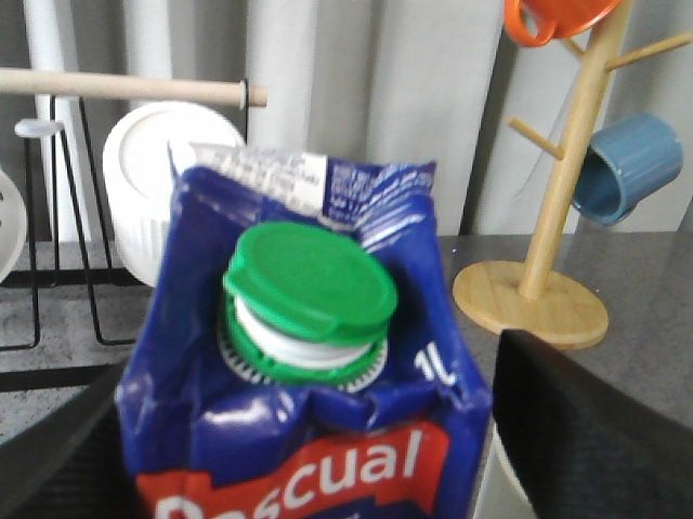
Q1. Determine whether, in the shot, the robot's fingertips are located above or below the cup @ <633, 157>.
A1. The robot's fingertips appear below the cup @ <633, 157> in the shot.

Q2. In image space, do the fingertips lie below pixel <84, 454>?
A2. No.

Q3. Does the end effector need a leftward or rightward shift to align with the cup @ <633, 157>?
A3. Right, no doubt.

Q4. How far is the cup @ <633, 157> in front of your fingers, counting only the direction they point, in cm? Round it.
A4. About 31 cm, forward only.

